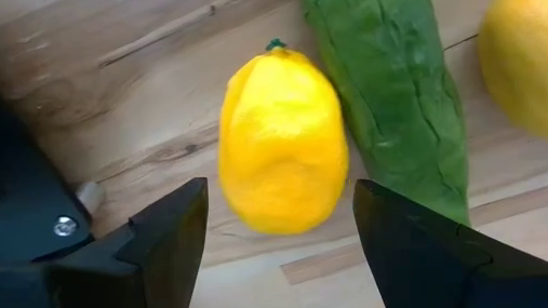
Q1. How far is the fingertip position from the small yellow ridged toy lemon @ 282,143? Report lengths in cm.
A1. Approximately 1.8 centimetres.

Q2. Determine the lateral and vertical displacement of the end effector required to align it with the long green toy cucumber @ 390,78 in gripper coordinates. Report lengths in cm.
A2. Right: 3.2 centimetres / up: 3.5 centimetres.

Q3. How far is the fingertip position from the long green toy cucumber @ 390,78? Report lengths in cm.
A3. Approximately 4.8 centimetres.

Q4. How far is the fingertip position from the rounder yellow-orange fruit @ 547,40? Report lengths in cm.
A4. Approximately 8.5 centimetres.

